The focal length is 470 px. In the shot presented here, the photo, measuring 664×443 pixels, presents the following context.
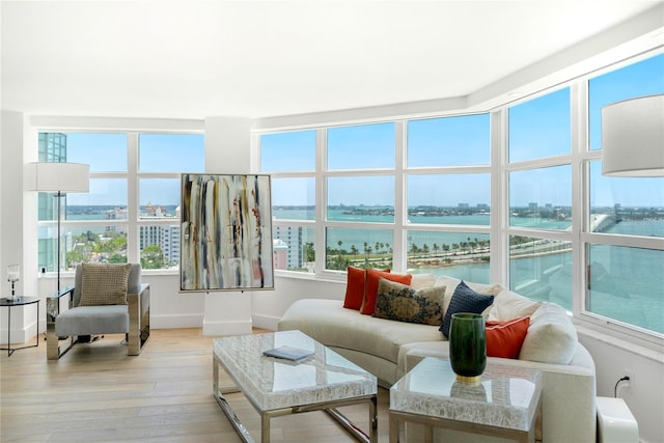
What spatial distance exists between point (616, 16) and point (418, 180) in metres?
2.60

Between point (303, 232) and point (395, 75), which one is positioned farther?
point (303, 232)

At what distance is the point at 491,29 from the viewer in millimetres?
2875

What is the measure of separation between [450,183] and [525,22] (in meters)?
2.24

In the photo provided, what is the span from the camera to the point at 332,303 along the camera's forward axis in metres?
4.62

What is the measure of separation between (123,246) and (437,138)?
13.1ft

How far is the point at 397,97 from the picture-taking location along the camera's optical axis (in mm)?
4574

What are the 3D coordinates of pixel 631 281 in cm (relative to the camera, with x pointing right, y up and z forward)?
(197, -40, 308)

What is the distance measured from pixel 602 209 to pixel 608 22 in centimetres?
127

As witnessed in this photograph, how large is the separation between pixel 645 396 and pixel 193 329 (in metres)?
4.62

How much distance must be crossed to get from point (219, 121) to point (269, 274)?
1.85 m

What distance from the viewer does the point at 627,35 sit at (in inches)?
107

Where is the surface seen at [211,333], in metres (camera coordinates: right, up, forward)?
(-1.38, -1.28, 5.37)

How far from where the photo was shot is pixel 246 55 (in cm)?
339

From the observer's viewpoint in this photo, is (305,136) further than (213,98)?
Yes

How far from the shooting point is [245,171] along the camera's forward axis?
5430 mm

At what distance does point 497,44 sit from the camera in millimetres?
3117

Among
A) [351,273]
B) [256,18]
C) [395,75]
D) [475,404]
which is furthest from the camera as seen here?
[351,273]

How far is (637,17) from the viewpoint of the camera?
262 centimetres

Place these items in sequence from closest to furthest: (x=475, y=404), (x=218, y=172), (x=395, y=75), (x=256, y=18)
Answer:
(x=475, y=404)
(x=256, y=18)
(x=395, y=75)
(x=218, y=172)

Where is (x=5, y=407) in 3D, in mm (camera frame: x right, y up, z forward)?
(-2328, -1325, 3352)

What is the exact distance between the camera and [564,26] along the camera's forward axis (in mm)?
2803

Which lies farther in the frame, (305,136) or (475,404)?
(305,136)
